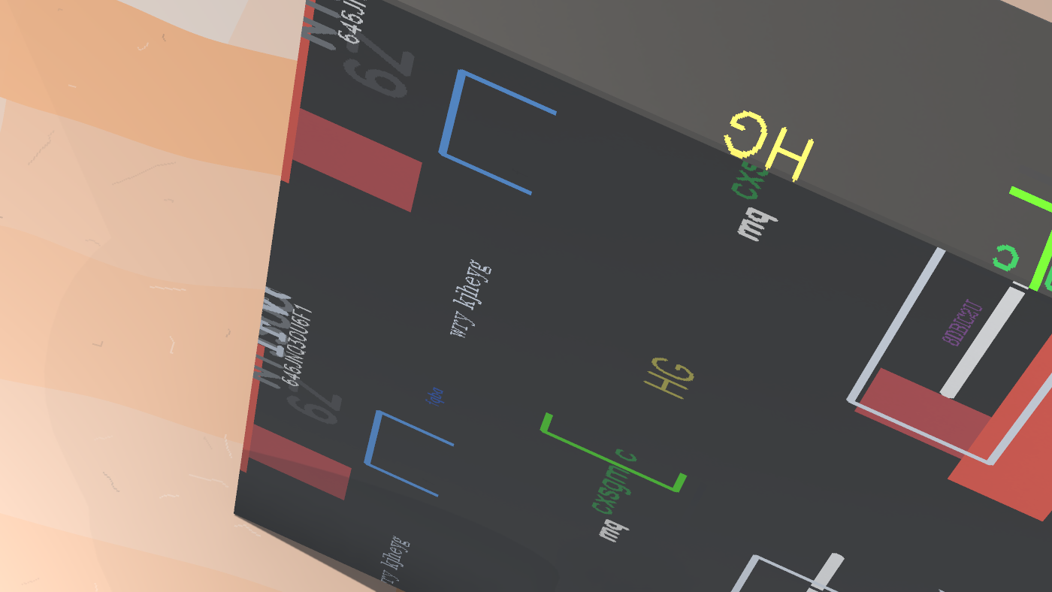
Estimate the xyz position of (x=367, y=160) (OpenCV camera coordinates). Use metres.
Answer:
(-0.031, -0.026, 0.614)

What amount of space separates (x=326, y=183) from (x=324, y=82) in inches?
1.59

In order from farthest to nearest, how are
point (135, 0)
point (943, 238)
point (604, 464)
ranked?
point (135, 0) → point (604, 464) → point (943, 238)

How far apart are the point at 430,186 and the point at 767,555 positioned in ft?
0.451

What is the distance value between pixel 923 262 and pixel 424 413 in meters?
0.179

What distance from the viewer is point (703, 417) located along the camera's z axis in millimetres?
652

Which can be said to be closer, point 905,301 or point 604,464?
point 905,301

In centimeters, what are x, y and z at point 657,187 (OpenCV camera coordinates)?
(2.4, -2.0, 57.6)

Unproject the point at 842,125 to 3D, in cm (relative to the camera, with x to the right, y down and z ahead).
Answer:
(5.6, -3.0, 56.0)

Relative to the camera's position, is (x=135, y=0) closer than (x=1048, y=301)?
No

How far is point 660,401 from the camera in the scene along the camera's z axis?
25.73 inches

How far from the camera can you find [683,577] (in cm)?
73.0

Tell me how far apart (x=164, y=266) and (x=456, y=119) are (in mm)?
272

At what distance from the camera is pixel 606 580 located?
2.463 ft

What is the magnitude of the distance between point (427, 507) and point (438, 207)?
0.154 metres

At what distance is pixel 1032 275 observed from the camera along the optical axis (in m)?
0.553

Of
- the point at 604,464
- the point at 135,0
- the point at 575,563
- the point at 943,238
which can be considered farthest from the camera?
the point at 135,0

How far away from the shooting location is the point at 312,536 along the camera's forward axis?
2.647 feet

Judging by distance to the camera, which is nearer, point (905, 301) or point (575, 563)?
point (905, 301)

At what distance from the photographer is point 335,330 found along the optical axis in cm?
69.0

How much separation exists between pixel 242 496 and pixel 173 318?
0.060m

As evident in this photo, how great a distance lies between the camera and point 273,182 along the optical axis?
857 millimetres

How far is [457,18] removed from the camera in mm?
558
